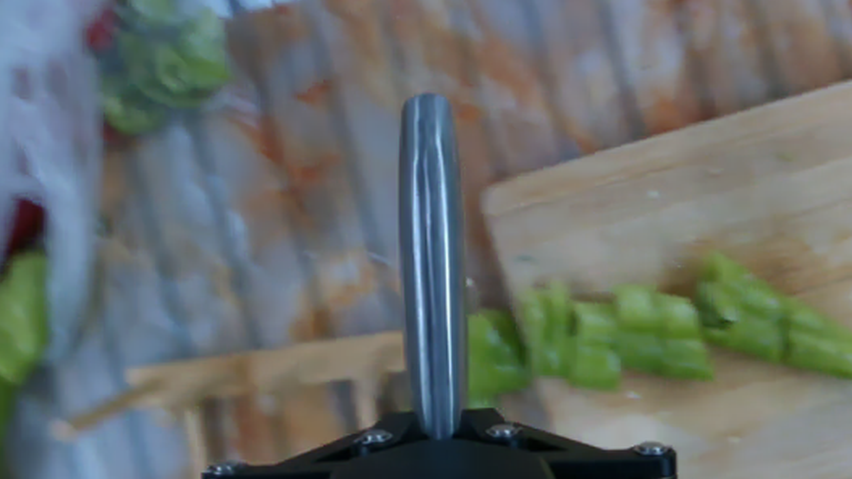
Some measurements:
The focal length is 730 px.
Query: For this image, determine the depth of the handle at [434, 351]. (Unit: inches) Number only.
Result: 6
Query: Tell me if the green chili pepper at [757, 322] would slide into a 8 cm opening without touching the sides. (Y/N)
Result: Y.
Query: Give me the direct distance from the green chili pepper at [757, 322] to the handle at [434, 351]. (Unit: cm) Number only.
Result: 28
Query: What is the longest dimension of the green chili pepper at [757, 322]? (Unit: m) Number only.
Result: 0.09
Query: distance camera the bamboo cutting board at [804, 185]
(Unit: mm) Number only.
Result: 390
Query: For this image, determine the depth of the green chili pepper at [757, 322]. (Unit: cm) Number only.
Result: 37
